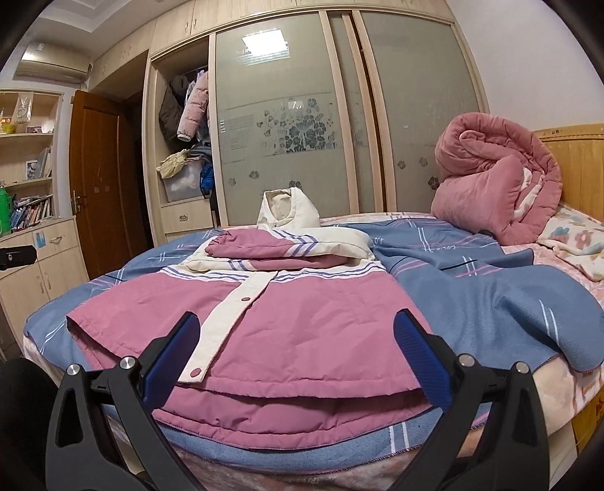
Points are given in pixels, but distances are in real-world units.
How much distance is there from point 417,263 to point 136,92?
2828 mm

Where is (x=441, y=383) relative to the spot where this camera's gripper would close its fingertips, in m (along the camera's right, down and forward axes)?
(0.050, 0.013, -0.069)

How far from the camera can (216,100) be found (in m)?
1.189

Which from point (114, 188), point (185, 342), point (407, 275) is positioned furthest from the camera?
point (114, 188)

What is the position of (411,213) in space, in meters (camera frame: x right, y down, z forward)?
(0.608, -0.176, 1.142)

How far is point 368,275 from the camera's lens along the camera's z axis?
40.0 cm

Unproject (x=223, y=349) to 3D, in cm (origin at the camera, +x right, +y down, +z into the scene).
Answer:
(-8.9, 12.1, 24.5)

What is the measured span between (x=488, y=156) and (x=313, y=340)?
3.098ft

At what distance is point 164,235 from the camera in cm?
152.8

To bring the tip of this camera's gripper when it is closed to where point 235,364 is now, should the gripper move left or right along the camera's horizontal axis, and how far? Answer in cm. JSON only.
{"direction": "left", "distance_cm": 6.9}

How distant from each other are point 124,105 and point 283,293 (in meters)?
2.837

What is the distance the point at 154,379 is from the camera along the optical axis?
2.36 inches

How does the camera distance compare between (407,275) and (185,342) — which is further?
(407,275)

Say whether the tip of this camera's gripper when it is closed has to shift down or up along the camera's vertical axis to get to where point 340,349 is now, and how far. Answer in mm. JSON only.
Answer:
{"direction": "down", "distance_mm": 72}

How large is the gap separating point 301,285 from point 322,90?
1.221 metres

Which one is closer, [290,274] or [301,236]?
[290,274]

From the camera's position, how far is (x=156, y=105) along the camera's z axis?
1.277 meters

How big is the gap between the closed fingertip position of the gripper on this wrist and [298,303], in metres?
0.202

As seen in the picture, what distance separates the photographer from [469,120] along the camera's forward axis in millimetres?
647

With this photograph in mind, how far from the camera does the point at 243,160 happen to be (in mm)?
1281

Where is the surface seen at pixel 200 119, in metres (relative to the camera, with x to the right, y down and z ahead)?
(-0.673, -0.864, 1.320)

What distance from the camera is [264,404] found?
183mm

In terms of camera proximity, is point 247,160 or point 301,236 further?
point 247,160

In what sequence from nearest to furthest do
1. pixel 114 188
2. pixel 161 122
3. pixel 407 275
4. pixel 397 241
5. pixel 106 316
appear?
1. pixel 106 316
2. pixel 407 275
3. pixel 397 241
4. pixel 161 122
5. pixel 114 188

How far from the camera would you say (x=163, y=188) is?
1469 millimetres

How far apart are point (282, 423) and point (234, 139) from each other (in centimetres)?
139.6

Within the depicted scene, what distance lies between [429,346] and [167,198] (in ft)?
5.911
